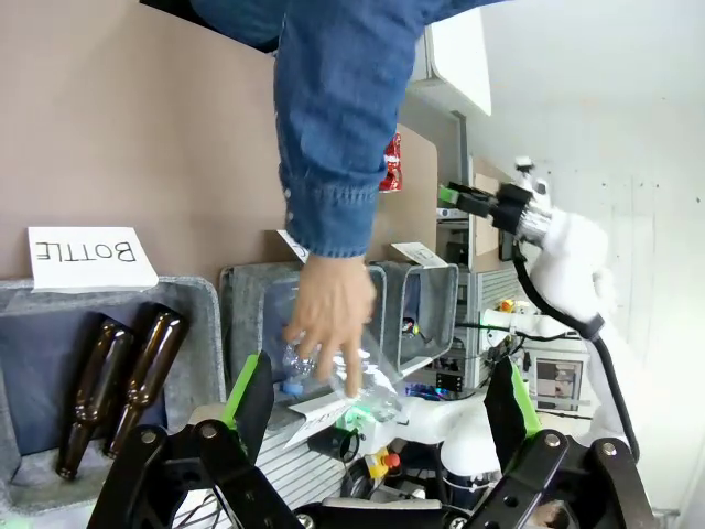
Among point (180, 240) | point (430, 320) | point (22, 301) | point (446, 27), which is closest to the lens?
point (22, 301)

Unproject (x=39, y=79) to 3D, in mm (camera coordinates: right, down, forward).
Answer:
(-343, -209, 303)

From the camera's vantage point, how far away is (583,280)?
0.629 metres

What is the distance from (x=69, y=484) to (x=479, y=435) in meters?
0.803

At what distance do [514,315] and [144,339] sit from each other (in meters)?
1.840

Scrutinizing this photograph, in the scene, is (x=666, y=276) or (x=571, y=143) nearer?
(x=666, y=276)

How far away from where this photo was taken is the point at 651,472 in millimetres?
2568

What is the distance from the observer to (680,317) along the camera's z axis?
2.489 metres

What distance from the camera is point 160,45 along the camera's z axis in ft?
1.390

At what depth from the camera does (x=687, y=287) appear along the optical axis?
2.438m

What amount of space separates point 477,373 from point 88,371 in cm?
193.3

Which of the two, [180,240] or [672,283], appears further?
[672,283]

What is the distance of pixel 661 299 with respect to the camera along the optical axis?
2590 millimetres

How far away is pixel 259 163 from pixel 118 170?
22.9cm

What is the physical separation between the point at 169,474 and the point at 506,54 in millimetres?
3337

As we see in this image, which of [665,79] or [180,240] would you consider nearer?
[180,240]

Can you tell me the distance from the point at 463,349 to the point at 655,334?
2051 millimetres

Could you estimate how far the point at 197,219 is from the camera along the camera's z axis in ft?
1.651

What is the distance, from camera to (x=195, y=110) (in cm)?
48.3

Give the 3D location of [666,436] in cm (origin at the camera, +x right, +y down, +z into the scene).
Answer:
(277.9, 147.0, 250.9)

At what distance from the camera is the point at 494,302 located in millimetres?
2163

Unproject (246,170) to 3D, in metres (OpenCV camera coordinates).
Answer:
(-0.157, -0.148, 0.564)

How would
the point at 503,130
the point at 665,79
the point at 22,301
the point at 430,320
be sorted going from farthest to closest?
1. the point at 503,130
2. the point at 665,79
3. the point at 430,320
4. the point at 22,301
